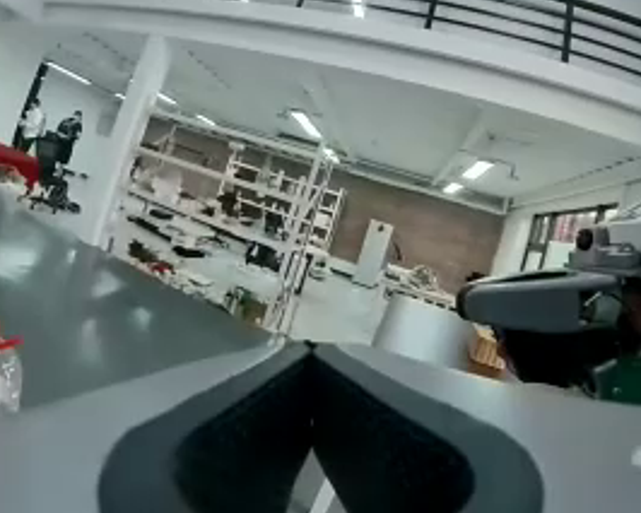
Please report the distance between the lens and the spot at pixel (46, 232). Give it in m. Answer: 3.213
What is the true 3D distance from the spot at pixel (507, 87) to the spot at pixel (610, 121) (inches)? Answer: 36.4
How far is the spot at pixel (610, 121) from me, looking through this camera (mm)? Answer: 2344
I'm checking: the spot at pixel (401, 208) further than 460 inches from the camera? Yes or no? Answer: No.
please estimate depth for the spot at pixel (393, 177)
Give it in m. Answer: 7.168
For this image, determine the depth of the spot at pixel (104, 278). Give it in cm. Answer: 281.0
